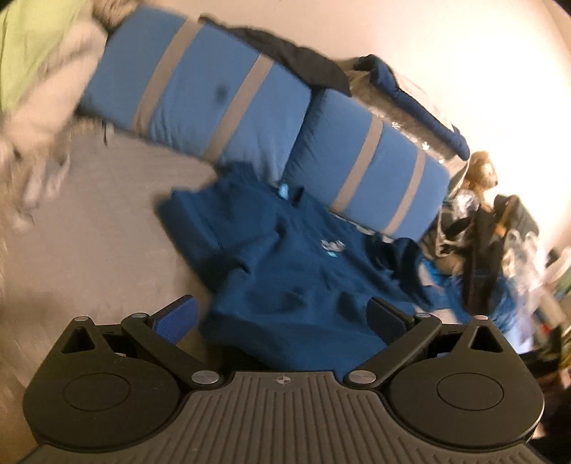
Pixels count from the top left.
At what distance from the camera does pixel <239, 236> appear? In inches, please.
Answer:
16.3 inches
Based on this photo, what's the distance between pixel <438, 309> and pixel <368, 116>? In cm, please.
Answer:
60.4 centimeters
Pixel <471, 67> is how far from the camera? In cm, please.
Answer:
79.4 centimeters
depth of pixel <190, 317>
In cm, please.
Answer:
12.2 centimeters
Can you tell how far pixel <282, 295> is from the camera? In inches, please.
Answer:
15.2 inches
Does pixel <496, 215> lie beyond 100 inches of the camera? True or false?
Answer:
false
